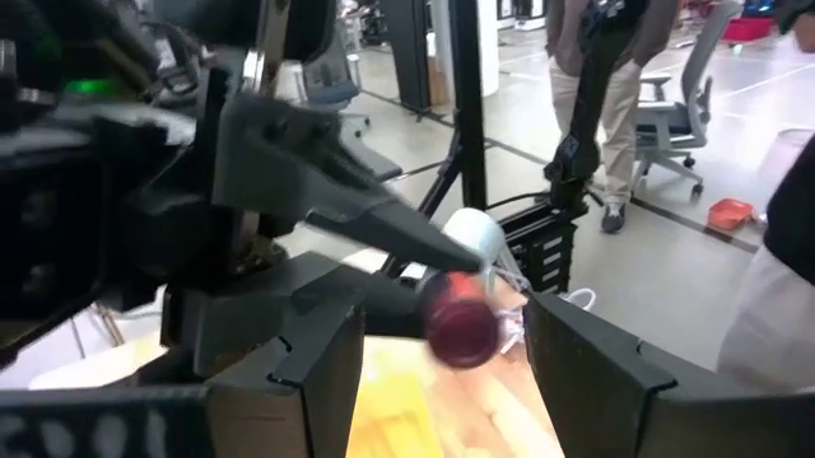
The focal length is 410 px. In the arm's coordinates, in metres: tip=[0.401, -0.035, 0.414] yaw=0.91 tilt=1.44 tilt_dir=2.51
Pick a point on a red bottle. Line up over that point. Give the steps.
Red bottle: at (460, 322)
Where the gripper would land: (449, 304)
Error right in the image ≈ 0.001 m
Error up in the image ≈ -0.012 m
Image right, in the arm's axes = (cos(yaw), sin(yaw)) = (cos(0.91), sin(0.91)) = (0.614, 0.790)
Image up, in the arm's axes = (-sin(yaw), cos(yaw)) = (-0.790, 0.614)
Move = error right × image right + error up × image up = 0.001 × (0.614, 0.790) + (-0.012) × (-0.790, 0.614) = (0.010, -0.007) m
New position = tip + move = (0.401, -0.035) + (0.010, -0.007) = (0.411, -0.042) m
Distance to move = √(0.010² + (-0.007)²) = 0.012 m
Lined up before the move (within 0.02 m)? 0.012 < 0.02, so yes
